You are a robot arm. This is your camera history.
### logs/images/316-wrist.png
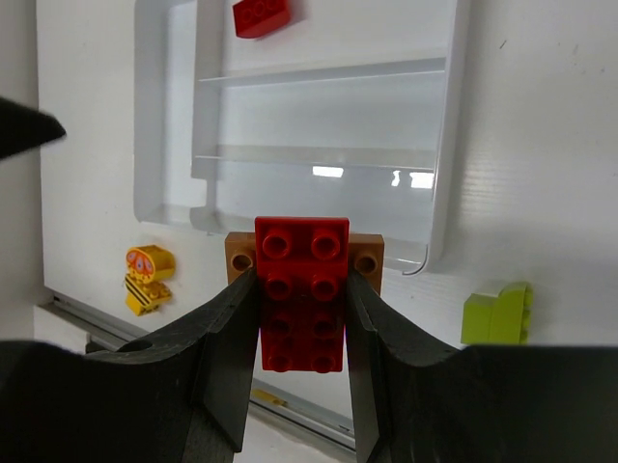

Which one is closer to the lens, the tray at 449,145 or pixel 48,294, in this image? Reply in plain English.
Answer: Should be the tray at 449,145.
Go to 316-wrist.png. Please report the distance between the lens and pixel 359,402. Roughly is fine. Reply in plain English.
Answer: Around 9 centimetres.
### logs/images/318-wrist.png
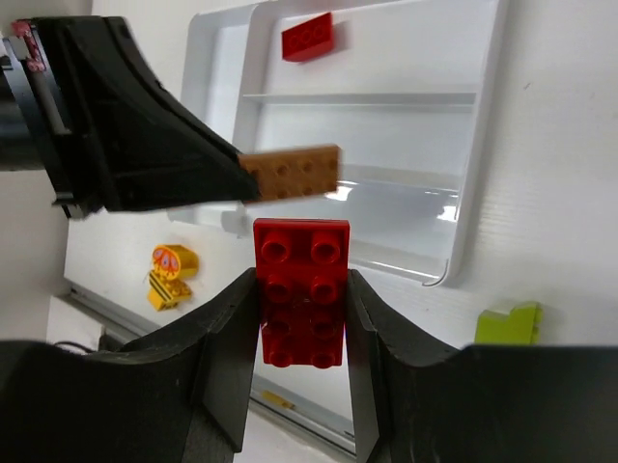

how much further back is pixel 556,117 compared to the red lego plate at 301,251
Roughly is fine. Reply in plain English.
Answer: I'd say 17 centimetres.
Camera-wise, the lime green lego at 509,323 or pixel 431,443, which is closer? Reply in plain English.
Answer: The closer one is pixel 431,443.
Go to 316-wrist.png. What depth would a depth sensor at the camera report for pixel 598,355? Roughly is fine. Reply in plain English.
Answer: 3 centimetres, roughly.
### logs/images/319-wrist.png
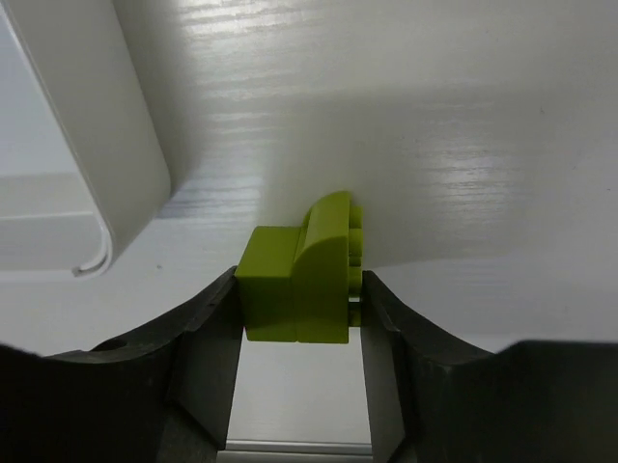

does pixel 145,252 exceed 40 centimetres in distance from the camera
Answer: no
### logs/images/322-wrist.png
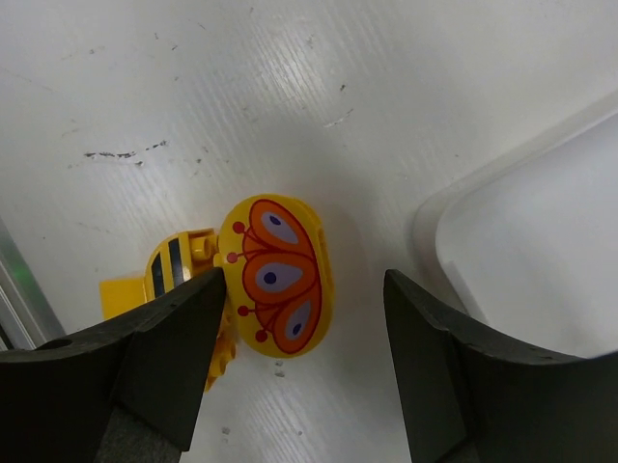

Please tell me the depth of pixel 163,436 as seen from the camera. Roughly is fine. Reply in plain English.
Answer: 9 centimetres from the camera.
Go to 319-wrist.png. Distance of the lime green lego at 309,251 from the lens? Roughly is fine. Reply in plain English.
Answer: I'd say 12 centimetres.
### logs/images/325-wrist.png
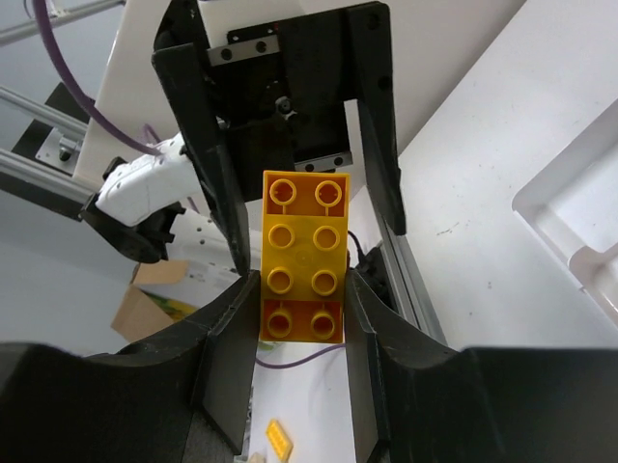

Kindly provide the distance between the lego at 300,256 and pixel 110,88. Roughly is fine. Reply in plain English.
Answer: About 69 centimetres apart.
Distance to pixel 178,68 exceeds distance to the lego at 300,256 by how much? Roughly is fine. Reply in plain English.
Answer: Estimated 6 centimetres.
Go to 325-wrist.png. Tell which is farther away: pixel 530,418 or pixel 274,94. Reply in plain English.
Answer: It's pixel 274,94.
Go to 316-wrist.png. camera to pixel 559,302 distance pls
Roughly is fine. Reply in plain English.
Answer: I'd say 27 centimetres.
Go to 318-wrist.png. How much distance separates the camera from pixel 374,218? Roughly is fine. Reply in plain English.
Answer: Roughly 38 centimetres.
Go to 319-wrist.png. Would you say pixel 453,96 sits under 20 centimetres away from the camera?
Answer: yes
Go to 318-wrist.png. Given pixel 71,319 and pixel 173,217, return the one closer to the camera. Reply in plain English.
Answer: That would be pixel 173,217.
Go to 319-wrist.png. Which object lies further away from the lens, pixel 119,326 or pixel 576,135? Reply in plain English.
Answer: Pixel 119,326 lies farther out.
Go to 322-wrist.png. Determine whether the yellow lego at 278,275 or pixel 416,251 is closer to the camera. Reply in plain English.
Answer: It's the yellow lego at 278,275.
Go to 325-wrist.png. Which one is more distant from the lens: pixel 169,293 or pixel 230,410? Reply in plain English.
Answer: Looks like pixel 169,293.
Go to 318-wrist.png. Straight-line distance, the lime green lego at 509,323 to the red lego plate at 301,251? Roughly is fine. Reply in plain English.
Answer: 23 centimetres or so.
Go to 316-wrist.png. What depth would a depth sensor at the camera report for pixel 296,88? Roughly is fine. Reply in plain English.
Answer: Close to 37 centimetres.
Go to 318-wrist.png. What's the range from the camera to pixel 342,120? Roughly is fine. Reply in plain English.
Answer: Estimated at 40 centimetres.
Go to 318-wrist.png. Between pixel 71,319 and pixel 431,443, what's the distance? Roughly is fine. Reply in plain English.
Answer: ~82 centimetres
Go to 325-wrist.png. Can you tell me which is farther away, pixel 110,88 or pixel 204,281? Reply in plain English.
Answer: The farther one is pixel 204,281.
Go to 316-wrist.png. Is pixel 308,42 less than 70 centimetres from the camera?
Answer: yes
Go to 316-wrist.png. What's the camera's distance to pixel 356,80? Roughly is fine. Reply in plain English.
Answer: About 34 centimetres from the camera.
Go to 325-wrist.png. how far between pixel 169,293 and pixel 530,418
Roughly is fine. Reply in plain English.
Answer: roughly 79 centimetres
